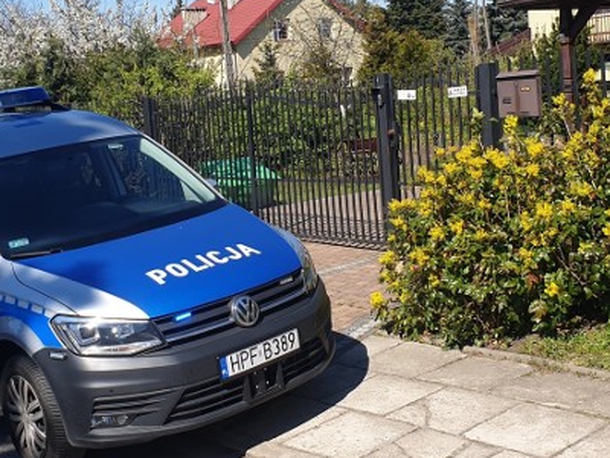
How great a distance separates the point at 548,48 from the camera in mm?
21737

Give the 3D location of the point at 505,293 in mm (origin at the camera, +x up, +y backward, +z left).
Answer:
(-416, -6502, -1307)

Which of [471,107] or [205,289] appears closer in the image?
[205,289]

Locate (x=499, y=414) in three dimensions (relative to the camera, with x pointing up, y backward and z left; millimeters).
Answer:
(-1019, -5559, -1073)

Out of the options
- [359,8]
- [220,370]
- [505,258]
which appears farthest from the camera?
[359,8]

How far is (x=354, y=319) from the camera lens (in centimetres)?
776

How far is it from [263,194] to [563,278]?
5993mm

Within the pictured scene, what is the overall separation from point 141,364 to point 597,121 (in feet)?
11.6

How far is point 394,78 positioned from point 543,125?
3.04 meters

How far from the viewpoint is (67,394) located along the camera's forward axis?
199 inches

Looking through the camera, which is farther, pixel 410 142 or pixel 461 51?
pixel 461 51

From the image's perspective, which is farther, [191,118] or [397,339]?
[191,118]

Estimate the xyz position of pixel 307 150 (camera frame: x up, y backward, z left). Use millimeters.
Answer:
(905, -11136, -23)

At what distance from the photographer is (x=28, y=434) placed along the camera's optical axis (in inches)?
215

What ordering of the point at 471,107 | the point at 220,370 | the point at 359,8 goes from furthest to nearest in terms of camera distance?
the point at 359,8 → the point at 471,107 → the point at 220,370

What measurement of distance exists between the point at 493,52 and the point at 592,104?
26.2 m

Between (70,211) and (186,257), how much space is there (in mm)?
996

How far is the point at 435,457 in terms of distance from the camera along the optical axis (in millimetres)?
5097

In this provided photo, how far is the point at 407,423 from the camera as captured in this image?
5.58 metres

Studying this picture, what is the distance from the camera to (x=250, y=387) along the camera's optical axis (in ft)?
17.4

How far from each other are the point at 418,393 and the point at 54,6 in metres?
24.2

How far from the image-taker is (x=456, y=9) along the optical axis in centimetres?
5001

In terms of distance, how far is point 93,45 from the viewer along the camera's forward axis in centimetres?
2622
